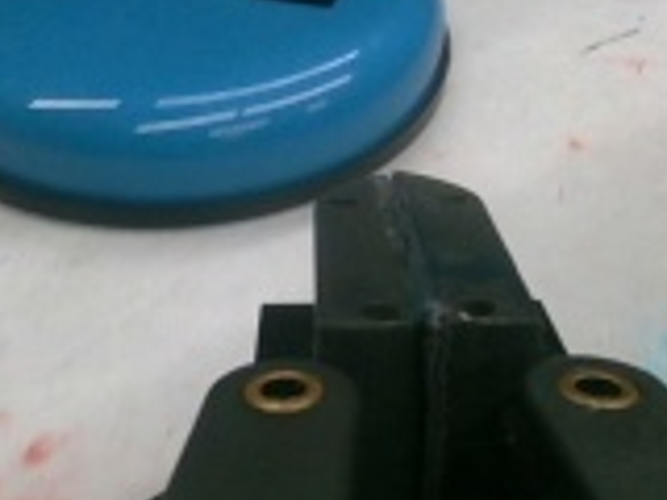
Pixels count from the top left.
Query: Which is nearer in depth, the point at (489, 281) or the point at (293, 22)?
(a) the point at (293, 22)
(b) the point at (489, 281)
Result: (b)
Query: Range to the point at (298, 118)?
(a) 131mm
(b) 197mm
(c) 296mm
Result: (b)
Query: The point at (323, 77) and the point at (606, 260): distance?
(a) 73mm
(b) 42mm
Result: (a)
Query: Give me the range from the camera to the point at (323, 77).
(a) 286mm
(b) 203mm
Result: (b)
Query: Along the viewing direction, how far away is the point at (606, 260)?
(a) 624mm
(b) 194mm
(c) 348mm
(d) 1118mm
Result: (b)
